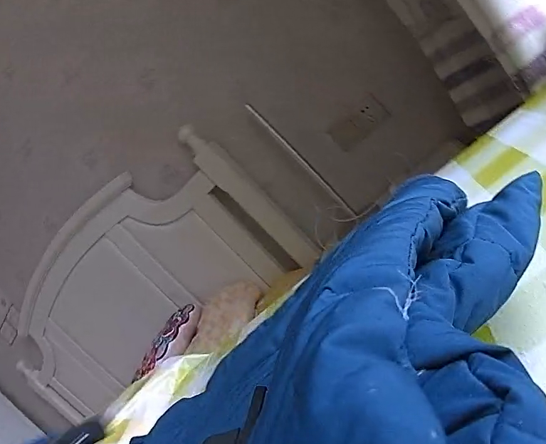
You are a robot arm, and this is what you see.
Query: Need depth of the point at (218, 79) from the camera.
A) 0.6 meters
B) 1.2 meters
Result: B
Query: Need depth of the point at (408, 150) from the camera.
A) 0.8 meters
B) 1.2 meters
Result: B
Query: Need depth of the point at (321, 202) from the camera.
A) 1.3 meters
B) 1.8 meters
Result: A
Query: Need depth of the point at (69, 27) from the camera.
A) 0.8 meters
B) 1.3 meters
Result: B
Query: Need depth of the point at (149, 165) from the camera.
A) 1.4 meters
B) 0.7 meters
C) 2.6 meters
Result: A
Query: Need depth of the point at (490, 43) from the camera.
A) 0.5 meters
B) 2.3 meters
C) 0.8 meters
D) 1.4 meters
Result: A
